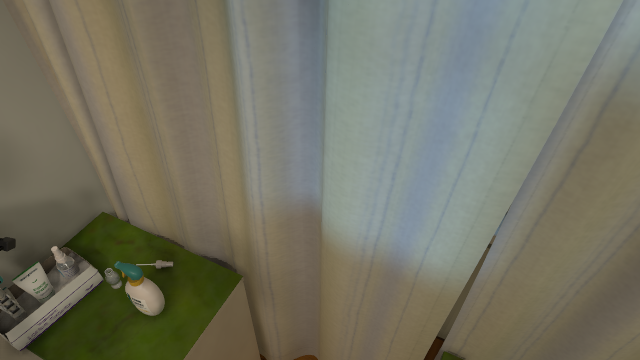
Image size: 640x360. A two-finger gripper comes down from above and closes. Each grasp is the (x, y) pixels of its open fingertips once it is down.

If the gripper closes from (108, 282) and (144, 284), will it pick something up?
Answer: No

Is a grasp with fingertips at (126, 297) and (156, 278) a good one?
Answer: No

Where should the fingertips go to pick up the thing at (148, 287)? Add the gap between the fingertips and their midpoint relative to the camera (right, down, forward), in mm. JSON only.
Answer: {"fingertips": [[121, 282], [149, 271]], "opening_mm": 62, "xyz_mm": [-421, 221, 919]}

